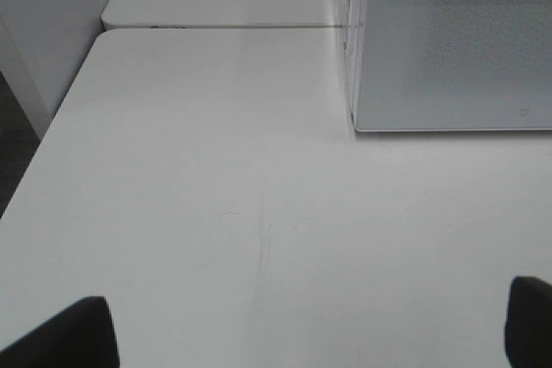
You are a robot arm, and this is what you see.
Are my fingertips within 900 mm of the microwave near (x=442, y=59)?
Yep.

